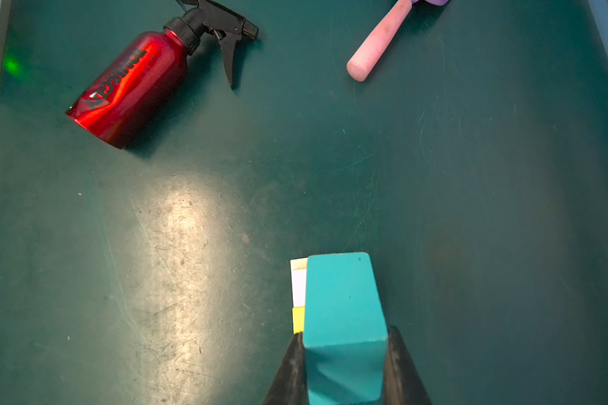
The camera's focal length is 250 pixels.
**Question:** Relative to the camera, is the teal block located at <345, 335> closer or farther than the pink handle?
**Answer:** closer

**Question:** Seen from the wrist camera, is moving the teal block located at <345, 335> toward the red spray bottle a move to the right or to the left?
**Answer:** left

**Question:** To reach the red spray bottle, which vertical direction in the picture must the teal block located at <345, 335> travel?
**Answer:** up

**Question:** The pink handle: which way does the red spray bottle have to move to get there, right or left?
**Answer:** right

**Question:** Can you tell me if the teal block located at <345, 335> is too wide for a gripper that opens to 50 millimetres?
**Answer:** no

